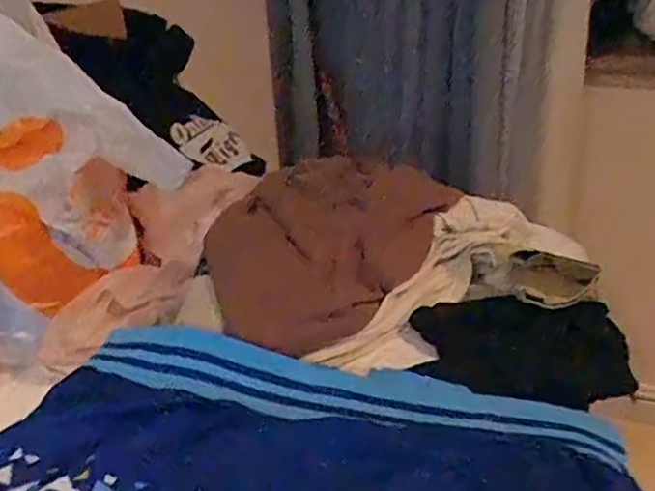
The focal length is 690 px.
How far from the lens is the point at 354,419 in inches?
18.45

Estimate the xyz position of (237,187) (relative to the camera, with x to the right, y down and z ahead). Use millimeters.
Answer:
(-100, -65, 768)

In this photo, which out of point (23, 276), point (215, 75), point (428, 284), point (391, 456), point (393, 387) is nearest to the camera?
point (391, 456)

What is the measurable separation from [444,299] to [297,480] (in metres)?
0.289

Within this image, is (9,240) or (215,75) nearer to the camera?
(9,240)

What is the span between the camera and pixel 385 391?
49.9 cm

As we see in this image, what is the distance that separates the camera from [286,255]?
0.584 m

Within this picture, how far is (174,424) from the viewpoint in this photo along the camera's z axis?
0.476 m

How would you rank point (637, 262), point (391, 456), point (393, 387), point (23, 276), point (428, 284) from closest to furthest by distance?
point (391, 456) < point (393, 387) < point (23, 276) < point (428, 284) < point (637, 262)

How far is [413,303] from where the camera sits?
2.054ft

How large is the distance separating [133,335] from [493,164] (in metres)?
0.377

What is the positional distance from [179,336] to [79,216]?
13.8cm

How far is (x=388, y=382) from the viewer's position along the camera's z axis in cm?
50.8

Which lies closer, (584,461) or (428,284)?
(584,461)

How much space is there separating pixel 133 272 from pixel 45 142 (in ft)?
0.504

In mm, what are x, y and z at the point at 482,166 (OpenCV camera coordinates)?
(156, -79, 695)

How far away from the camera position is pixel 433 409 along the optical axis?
48.3 cm

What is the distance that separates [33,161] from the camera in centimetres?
53.4

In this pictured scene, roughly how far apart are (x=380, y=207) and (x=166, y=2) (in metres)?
0.445

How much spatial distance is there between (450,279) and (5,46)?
434 mm

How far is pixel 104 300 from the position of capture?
1.958ft

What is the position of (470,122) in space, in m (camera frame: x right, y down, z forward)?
(0.124, -0.106, 0.596)
